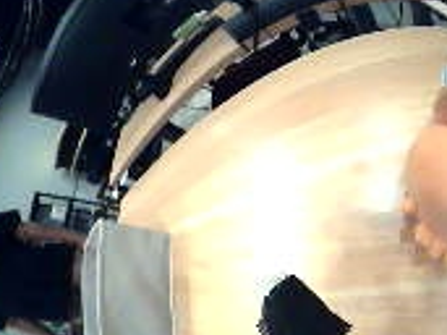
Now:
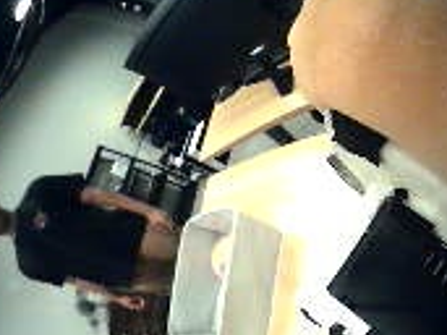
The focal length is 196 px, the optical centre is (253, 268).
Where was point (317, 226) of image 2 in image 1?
[196, 215]
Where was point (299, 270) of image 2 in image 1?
[188, 268]
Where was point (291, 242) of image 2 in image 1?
[178, 240]
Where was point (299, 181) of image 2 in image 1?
[180, 176]
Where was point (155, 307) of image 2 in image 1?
out of view
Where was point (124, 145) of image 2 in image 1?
[61, 187]
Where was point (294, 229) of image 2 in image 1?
[179, 225]
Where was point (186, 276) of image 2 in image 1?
[95, 301]
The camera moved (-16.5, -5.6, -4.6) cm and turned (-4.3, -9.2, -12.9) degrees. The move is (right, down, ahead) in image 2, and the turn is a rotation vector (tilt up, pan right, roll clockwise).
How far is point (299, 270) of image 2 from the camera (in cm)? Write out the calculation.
In image 1: (188, 268)
Lens distortion: small
With the camera's turn undone = (188, 268) rotated by (4.3, 9.2, 12.9) degrees = (224, 243)
Shift in x = 224 - 299 = -75 px
Pixels from centre = 224 - 253 = -29 px
Depth = (focal length * move right - pixels from centre * move ahead) / shift = (196 * (-16.5) - (-29) * (-4.6)) / (-75) = (-3234 - 133.4) / (-75) = -3367.4 / (-75) = 44.9 cm
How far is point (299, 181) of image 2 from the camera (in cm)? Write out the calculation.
In image 1: (180, 176)
Lens distortion: too large to triangulate
Depth by eye: about 47.0 cm
